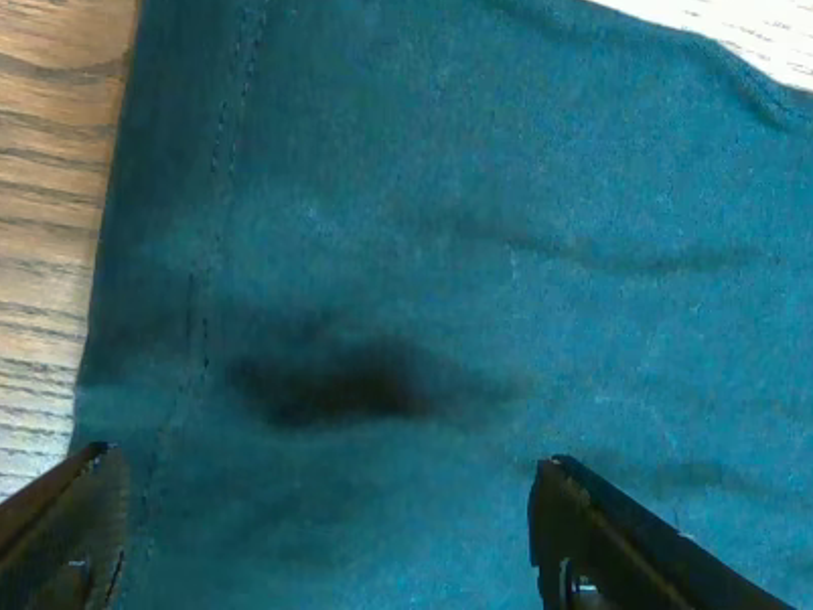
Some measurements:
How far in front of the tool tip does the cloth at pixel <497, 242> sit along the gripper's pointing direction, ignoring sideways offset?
Approximately 0.054 metres

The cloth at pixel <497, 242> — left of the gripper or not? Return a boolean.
False

